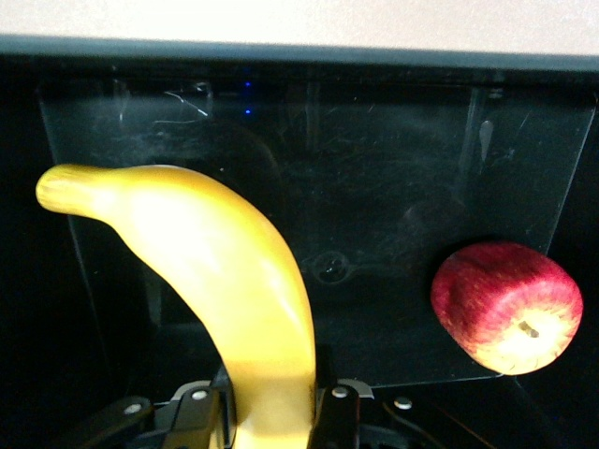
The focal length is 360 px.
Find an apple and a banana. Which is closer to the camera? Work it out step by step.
Apple: at (508, 304), depth ≈ 18.0 cm
Banana: at (200, 236), depth ≈ 11.0 cm
Depths: 11.0 < 18.0
Answer: banana
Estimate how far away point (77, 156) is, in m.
0.188
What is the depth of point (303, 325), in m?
0.120
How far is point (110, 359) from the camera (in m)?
0.239
